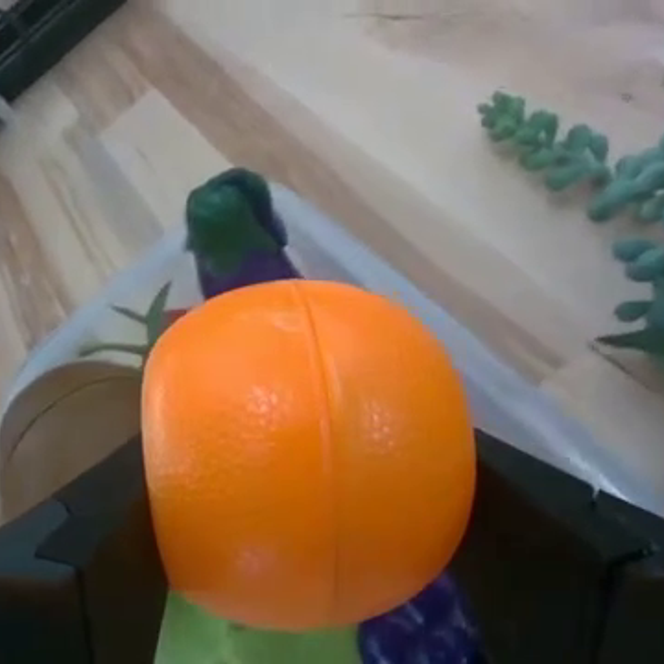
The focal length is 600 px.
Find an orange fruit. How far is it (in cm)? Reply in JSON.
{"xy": [308, 436], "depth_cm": 7.1}
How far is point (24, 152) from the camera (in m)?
0.37
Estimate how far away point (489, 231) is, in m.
0.21
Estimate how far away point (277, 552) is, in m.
0.07
